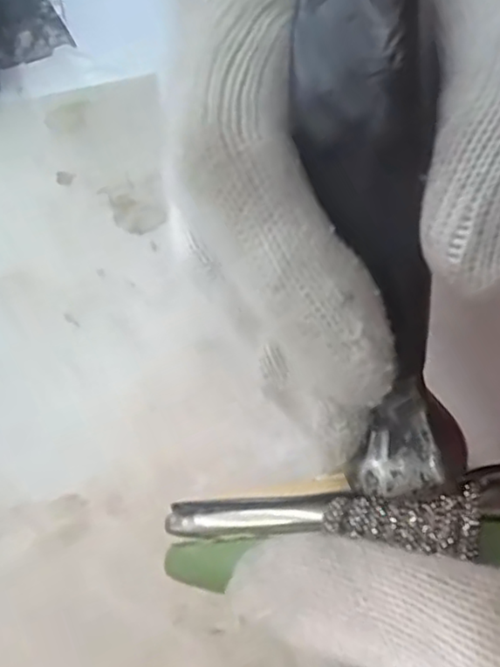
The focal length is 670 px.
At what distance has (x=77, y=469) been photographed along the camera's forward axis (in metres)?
0.23

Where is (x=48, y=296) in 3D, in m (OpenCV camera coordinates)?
(-0.075, -0.014, 0.270)

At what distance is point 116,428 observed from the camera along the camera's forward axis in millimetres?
238

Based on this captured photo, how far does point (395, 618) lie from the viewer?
0.12m

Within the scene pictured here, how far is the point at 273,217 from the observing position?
11.6 cm

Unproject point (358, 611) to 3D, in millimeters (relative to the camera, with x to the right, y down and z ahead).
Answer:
(20, 50, 120)

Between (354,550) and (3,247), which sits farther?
(3,247)

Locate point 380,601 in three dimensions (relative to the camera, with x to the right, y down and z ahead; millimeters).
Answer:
(24, 48, 119)

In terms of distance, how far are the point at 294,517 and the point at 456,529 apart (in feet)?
0.12

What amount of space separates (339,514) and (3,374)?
0.15m

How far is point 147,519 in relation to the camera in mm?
220

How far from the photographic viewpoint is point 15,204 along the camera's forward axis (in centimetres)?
29.8

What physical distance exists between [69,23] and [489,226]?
0.32 metres

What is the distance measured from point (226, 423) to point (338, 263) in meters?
0.13

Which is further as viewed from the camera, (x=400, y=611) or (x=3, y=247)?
(x=3, y=247)

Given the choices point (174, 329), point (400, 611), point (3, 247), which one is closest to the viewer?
point (400, 611)

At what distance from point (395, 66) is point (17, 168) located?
238 millimetres

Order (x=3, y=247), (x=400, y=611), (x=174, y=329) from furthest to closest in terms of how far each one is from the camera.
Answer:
(x=3, y=247)
(x=174, y=329)
(x=400, y=611)

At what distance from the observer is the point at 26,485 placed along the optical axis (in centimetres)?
22.9

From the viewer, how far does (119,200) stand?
0.29 m

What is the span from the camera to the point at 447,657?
109mm

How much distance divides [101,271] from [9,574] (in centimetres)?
11.6
